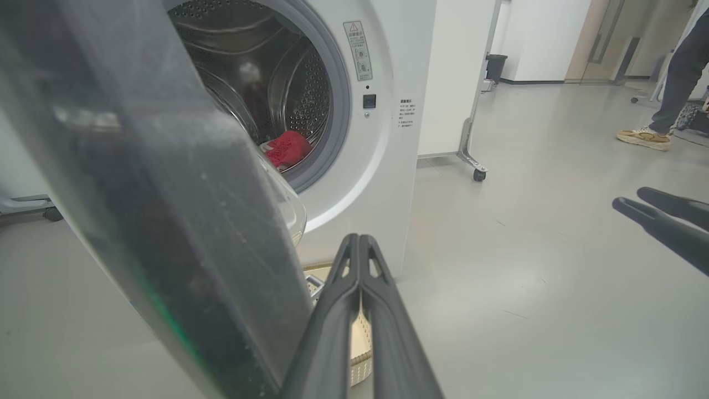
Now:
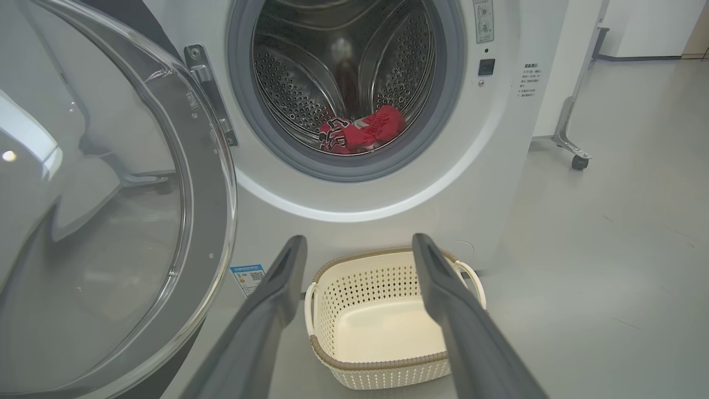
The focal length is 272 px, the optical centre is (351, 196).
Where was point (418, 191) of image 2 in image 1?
[322, 212]
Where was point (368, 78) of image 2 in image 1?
[279, 101]
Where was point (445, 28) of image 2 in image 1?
[327, 67]
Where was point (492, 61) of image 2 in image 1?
[373, 96]
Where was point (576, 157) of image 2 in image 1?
[476, 171]
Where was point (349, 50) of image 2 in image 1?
[257, 73]
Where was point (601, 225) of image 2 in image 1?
[494, 229]
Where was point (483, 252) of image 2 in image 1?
[390, 263]
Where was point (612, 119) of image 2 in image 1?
[508, 135]
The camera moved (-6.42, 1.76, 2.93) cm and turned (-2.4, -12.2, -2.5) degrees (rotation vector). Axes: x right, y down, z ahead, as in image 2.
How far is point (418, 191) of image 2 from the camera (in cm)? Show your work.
Same point in image 1: (322, 212)
Lens distortion: small
With the camera's turn undone = (322, 212) rotated by (2.4, 12.2, 2.5) degrees = (380, 201)
Disparity in x = 380 - 418 = -38 px
Pixels from centre = 380 - 351 = 29 px
Depth = (focal length * move right - pixels from centre * move ahead) / disparity = (272 * (-6.42) - 29 * 2.93) / (-38) = (-1746.24 - 84.97) / (-38) = -1831.21 / (-38) = 48.2 cm
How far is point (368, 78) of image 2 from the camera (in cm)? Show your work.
Same point in image 1: (279, 101)
Lens distortion: small
With the camera's turn undone = (279, 101) rotated by (2.4, 12.2, 2.5) degrees = (342, 89)
Disparity in x = 342 - 368 = -26 px
Pixels from centre = 342 - 351 = -9 px
Depth = (focal length * move right - pixels from centre * move ahead) / disparity = (272 * (-6.42) - (-9) * 2.93) / (-26) = (-1746.24 - (-26.37)) / (-26) = -1719.87 / (-26) = 66.1 cm
